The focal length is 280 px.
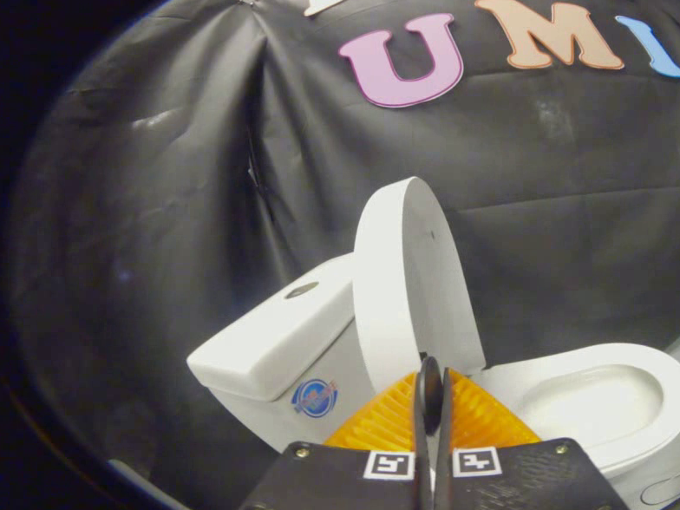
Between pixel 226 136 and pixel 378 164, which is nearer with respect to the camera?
pixel 226 136

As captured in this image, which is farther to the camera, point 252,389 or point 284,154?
point 284,154

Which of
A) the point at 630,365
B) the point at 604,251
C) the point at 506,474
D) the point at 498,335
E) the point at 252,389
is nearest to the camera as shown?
the point at 506,474

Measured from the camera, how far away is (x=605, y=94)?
1.172 feet

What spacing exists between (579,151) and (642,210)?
0.831 feet

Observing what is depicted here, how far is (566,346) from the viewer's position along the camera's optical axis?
0.60 m

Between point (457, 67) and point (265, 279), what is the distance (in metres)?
0.75

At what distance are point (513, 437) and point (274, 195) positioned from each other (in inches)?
28.31

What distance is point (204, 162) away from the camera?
55.6 cm

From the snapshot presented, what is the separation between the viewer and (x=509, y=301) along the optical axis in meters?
0.66

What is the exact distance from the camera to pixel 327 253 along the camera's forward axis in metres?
0.73

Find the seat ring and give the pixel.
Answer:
[608,395]

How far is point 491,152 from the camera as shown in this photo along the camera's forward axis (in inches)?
22.50

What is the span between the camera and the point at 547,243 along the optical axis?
56.4 cm

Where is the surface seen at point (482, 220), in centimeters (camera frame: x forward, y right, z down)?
(63.1, 34.5, -10.2)

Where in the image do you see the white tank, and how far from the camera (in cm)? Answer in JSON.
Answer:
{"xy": [271, 338], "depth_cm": 22.1}

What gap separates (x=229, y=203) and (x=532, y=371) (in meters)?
0.73

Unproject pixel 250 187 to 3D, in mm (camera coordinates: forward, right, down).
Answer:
(667, -232, -185)

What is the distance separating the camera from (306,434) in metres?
0.20
